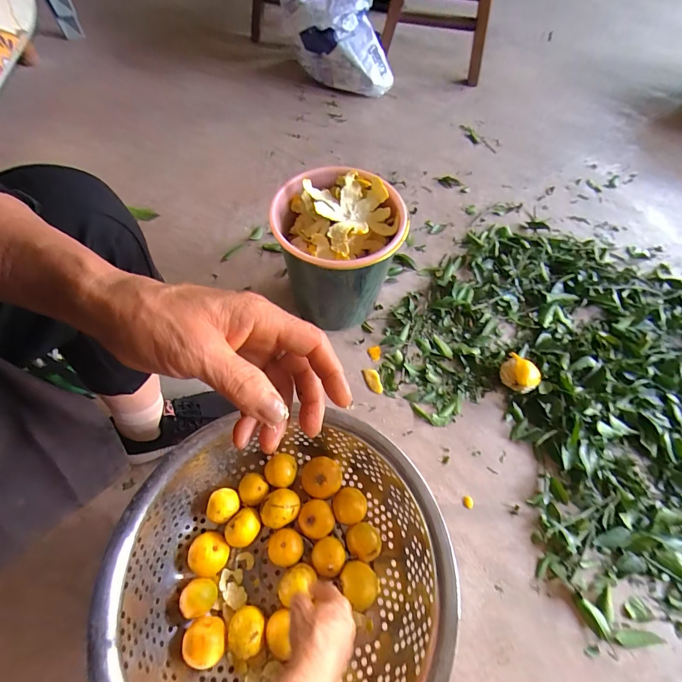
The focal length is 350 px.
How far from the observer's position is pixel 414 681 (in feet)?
1.312

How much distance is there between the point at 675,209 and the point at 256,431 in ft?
4.163

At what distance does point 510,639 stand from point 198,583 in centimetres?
45.6

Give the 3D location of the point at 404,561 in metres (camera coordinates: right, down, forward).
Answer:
(0.096, 0.333, 0.532)

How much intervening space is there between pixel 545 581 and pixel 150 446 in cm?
66.1

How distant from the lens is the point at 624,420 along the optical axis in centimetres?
66.4

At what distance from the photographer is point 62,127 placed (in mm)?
1127

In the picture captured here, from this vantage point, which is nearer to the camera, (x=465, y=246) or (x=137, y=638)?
(x=137, y=638)

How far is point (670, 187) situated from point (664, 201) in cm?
8.6

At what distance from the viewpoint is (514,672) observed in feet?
1.617

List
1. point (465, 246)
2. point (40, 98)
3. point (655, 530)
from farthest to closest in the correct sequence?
point (40, 98) → point (465, 246) → point (655, 530)

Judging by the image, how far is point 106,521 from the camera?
551 mm

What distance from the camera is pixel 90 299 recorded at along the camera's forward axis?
0.602 feet

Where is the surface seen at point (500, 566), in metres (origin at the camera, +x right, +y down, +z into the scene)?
(0.251, 0.355, 0.555)

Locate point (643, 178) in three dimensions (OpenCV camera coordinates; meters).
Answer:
(0.905, -0.487, 1.054)

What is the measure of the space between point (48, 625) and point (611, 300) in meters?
1.176

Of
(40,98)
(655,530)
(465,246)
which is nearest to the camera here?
(655,530)

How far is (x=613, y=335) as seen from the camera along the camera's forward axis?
761mm

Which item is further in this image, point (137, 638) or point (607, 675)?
point (607, 675)

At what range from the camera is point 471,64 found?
1237mm

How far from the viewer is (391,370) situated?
2.302 feet

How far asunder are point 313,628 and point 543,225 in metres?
0.985
